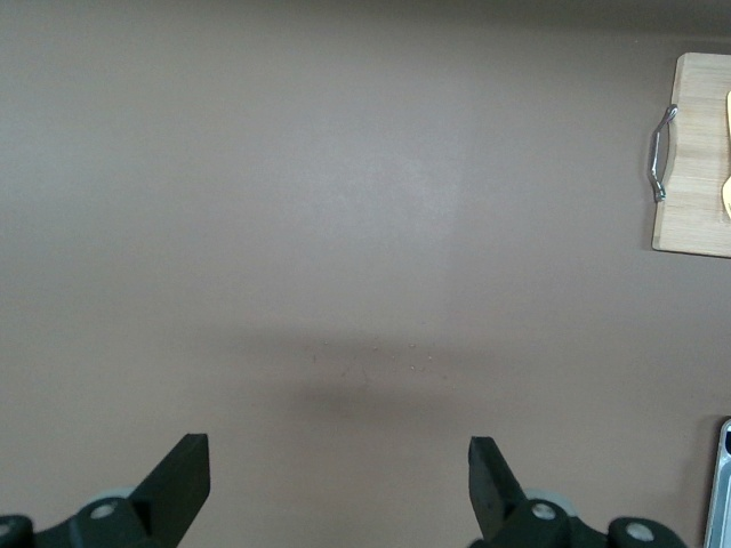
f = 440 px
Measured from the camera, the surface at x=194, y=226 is 57.3 centimetres away.
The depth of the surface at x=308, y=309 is 57.6 centimetres.
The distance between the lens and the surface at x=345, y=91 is 55.3 centimetres.
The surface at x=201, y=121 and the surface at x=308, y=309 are 27.7 centimetres apart.
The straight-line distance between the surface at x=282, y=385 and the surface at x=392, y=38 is 46.4 centimetres.
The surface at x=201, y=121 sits 56.2 centimetres from the camera.
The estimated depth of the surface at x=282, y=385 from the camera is 58.4 centimetres.
